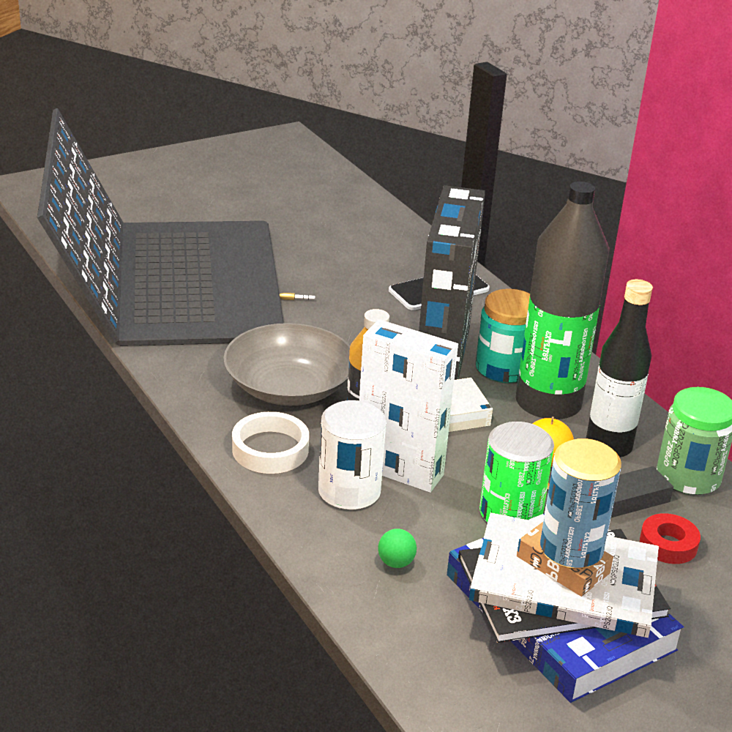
Are the camera and the book at column 550, row 598 separated by more than 340 centimetres? Yes or no?
no
Taking 200 centimetres as the threshold, is the can at column 580, row 503 beyond it from the camera? Yes or no?
no
What's the depth to the point at column 719, row 106?
277 centimetres
am i right that the ball at column 397, row 548 is further from camera than the plug at column 293, row 296
Yes or no?
no
am i right that the point at column 335, row 418 is further from camera than the point at column 697, row 320
Yes or no?
no
Estimate how far the book at column 550, row 598 lies from the ball at column 397, row 548 in the physical scene.
18 centimetres
